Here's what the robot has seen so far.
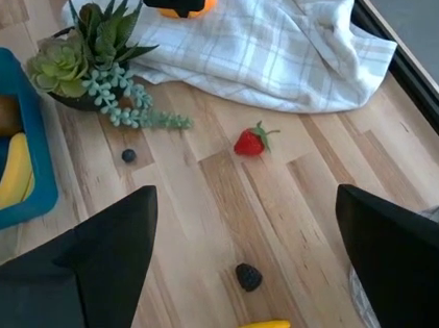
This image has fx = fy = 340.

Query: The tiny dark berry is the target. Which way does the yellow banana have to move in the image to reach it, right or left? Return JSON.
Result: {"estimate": "right"}
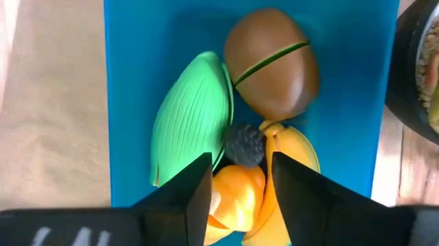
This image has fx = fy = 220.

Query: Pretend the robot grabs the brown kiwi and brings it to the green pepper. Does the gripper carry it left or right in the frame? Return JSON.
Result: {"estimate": "left"}
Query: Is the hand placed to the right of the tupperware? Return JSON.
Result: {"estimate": true}
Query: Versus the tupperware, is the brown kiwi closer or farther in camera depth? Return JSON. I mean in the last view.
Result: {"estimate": "closer"}
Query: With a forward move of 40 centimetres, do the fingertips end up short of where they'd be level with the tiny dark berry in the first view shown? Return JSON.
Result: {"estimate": false}
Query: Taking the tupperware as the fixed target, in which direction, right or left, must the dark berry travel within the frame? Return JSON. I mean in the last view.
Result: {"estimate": "left"}
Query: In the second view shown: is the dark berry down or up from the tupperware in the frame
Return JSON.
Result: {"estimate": "down"}
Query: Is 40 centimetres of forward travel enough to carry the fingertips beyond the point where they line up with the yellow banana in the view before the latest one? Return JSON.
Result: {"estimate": true}
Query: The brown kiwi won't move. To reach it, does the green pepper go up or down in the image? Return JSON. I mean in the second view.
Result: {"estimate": "up"}
